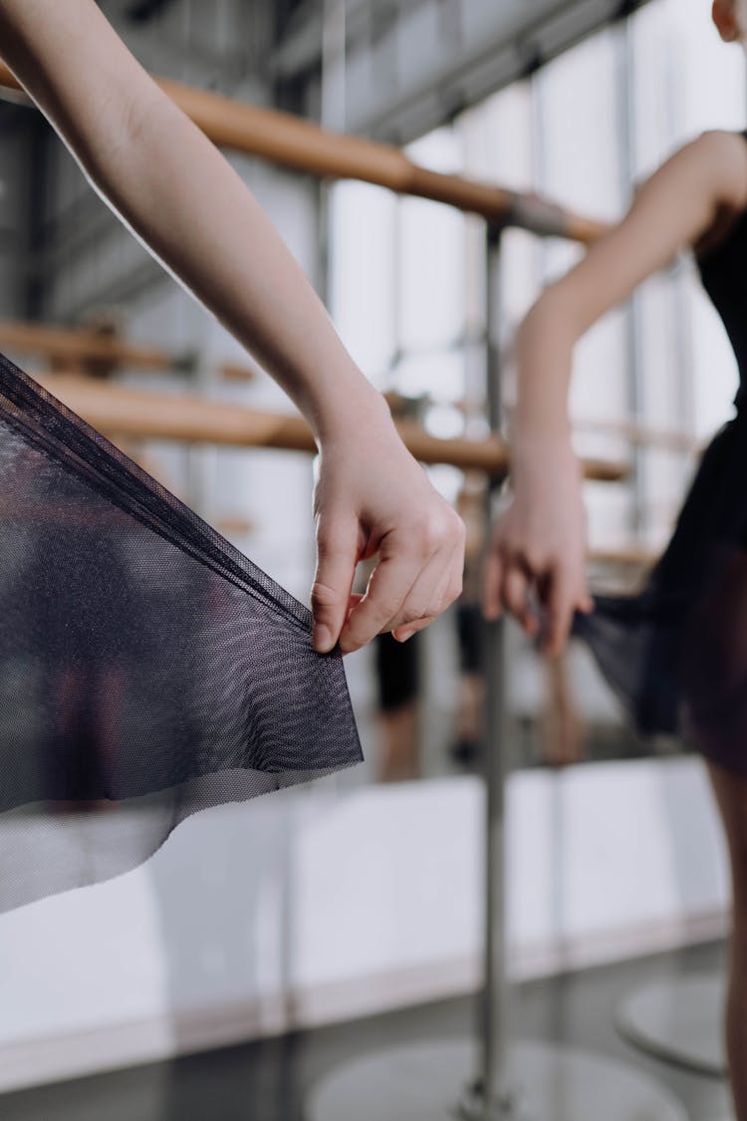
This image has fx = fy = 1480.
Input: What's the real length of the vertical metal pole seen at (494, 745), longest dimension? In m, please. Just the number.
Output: 1.05
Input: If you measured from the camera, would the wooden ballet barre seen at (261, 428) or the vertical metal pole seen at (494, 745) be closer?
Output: wooden ballet barre
